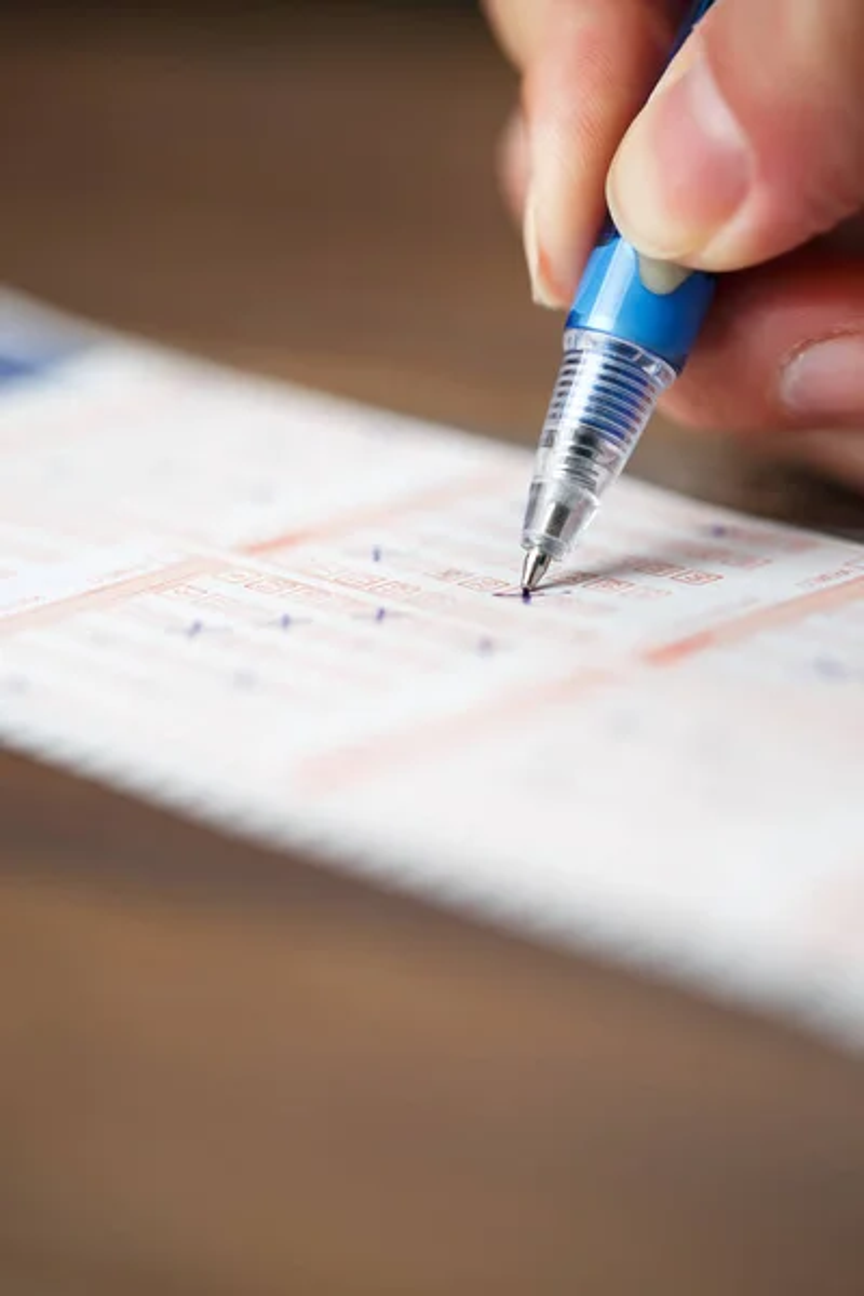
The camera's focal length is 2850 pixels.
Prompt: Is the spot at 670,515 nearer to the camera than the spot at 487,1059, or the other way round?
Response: The spot at 487,1059.

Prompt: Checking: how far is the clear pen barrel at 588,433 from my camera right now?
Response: Approximately 25.2cm.

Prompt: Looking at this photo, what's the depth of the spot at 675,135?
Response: Approximately 25.8cm.

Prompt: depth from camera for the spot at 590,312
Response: Approximately 25.7cm.

